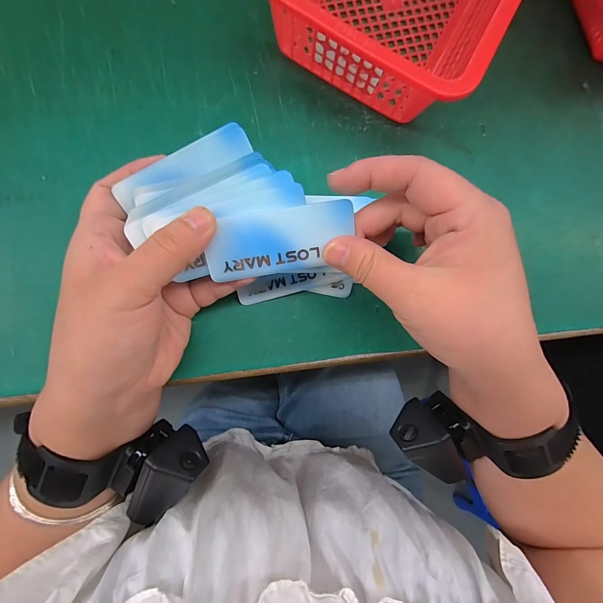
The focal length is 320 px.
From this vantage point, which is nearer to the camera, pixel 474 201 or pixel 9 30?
pixel 474 201

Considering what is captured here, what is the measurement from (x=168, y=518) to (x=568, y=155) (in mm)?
398

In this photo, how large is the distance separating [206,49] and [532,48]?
26.7 centimetres

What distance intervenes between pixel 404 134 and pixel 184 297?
20.5cm

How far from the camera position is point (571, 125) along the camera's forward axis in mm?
273

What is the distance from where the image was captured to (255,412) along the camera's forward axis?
41.3cm

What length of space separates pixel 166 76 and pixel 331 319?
0.211 meters

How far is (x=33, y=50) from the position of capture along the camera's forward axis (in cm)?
22.3

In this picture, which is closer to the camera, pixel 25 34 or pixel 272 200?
pixel 272 200

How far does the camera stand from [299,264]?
181 millimetres

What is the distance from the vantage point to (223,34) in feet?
0.793

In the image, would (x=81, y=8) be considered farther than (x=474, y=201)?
Yes

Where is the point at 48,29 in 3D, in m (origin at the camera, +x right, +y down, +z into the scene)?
(-0.176, -0.189, 0.225)

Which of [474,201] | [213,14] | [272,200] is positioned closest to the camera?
[474,201]

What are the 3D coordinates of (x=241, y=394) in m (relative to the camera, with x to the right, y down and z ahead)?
(-0.081, 0.126, 0.440)

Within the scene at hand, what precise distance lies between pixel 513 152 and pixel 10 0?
0.387 metres

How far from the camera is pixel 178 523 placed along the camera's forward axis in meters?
0.185

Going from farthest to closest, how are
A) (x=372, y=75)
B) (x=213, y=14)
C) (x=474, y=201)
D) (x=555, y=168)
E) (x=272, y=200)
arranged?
(x=555, y=168)
(x=213, y=14)
(x=372, y=75)
(x=272, y=200)
(x=474, y=201)

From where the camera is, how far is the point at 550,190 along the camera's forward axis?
0.264 metres

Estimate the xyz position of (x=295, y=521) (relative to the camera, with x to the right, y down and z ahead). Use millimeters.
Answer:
(-4, 139, 204)

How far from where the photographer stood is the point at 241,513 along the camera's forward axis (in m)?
0.193

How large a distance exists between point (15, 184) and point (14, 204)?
1.4 centimetres

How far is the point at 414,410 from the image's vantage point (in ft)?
0.684
